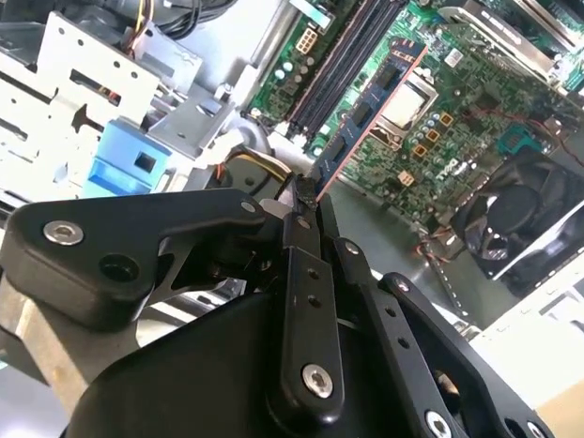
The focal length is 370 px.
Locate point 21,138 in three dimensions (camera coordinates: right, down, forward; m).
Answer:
(-0.165, -0.049, 0.224)

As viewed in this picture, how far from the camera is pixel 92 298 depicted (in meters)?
0.063

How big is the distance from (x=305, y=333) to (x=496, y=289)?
0.274 m

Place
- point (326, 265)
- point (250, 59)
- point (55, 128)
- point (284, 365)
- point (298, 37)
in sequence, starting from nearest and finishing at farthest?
point (284, 365) < point (326, 265) < point (55, 128) < point (298, 37) < point (250, 59)

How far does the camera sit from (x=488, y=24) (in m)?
0.255

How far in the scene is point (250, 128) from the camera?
0.376 meters

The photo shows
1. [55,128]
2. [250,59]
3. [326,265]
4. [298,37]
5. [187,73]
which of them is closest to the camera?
[326,265]

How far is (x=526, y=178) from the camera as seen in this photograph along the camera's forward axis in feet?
0.971

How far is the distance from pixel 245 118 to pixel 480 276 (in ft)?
0.842

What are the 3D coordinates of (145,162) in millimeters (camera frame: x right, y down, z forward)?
(-88, -34, 223)

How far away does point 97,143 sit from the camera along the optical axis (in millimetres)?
224

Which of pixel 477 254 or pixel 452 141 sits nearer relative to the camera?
pixel 477 254

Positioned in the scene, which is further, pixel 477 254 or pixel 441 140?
pixel 441 140

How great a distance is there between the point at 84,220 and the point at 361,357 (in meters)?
0.065

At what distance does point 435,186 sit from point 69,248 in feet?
1.237

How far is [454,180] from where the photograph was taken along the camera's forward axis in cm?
38.7

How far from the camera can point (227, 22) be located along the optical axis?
0.334 metres

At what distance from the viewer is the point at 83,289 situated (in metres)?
0.063

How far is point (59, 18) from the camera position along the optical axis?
0.191 meters

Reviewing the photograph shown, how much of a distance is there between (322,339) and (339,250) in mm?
49

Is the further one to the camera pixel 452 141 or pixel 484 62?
pixel 452 141

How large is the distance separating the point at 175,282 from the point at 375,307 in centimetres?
5.2

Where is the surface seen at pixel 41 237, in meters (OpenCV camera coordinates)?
(-0.045, 0.003, 0.066)
